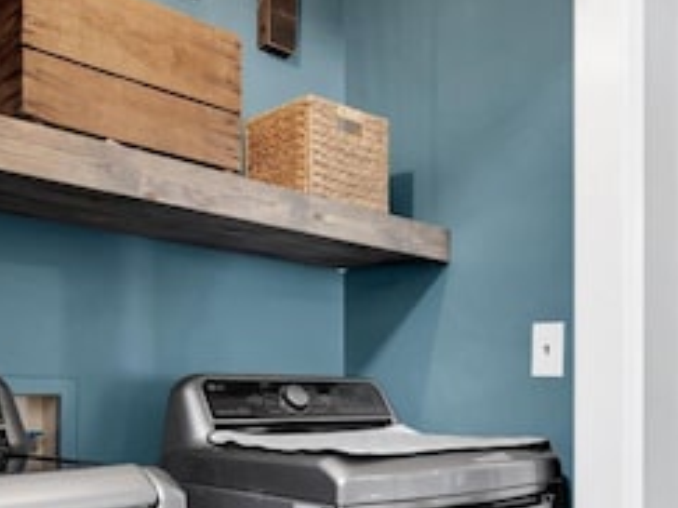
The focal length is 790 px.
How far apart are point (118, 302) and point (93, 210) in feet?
0.98

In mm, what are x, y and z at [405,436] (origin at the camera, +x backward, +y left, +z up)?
(-1839, -163, -441)

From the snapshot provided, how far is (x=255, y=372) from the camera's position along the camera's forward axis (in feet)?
7.09

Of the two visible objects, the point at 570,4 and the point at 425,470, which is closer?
the point at 425,470

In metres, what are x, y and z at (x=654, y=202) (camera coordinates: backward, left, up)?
(-1.85, -0.75, 0.11)

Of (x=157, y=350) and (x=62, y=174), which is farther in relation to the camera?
(x=157, y=350)

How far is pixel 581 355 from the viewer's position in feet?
5.73

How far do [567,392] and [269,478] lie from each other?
0.78 metres

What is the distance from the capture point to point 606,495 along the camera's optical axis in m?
1.63

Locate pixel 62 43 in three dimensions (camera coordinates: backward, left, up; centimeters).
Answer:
(-153, 47, 35)

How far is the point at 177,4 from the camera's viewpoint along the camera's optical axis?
2.26m

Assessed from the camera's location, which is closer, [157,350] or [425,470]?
[425,470]

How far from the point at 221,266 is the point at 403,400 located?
2.07 feet

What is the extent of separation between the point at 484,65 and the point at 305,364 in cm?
98

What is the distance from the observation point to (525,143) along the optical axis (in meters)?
2.08

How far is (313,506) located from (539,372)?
78 cm

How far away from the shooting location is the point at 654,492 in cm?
171

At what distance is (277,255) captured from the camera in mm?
2249

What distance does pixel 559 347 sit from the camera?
188 cm

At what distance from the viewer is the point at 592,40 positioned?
1856mm

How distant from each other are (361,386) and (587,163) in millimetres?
849
